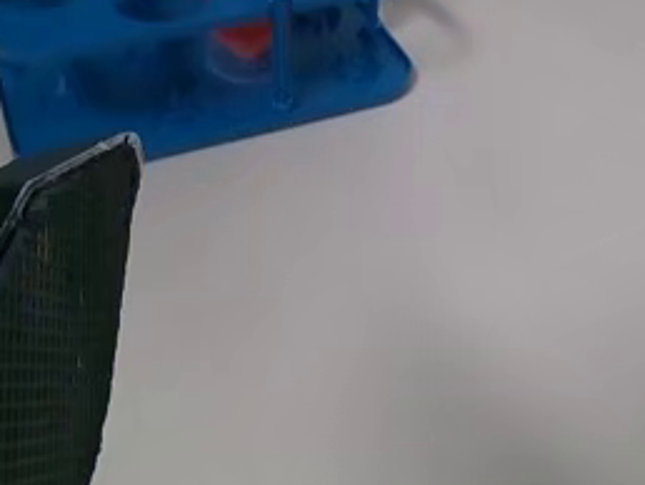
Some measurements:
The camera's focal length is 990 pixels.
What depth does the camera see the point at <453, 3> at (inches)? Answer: 14.0 in
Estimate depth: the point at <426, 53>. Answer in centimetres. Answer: 33.4 cm
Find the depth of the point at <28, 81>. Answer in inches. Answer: 12.3 in
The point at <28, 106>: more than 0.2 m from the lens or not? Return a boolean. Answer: True
